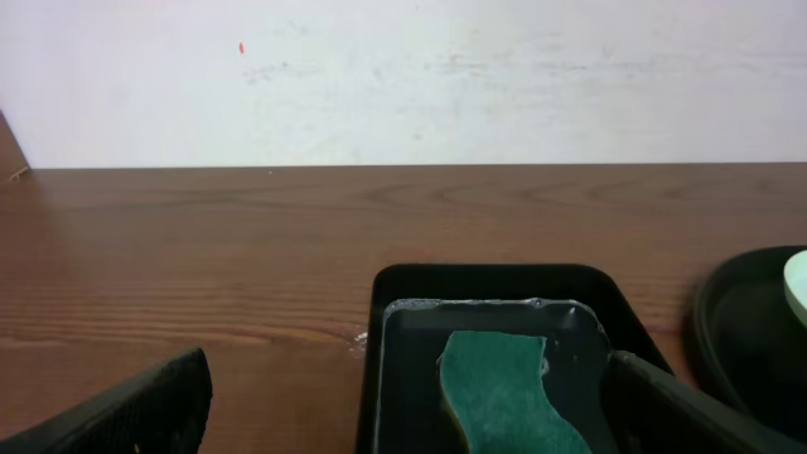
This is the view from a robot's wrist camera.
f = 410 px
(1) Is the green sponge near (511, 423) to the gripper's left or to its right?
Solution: Confirmed: right.
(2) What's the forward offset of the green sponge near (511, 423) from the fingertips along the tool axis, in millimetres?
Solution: Approx. 88 millimetres.
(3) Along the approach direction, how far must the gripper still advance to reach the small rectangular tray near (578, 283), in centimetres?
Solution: Around 21.2 centimetres to go.
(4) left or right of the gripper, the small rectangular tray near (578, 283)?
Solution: Should be right.
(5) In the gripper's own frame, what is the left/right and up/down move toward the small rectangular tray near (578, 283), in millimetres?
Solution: Go 141 millimetres to the right and 117 millimetres down.
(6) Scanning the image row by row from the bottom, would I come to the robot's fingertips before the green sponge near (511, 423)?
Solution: No.
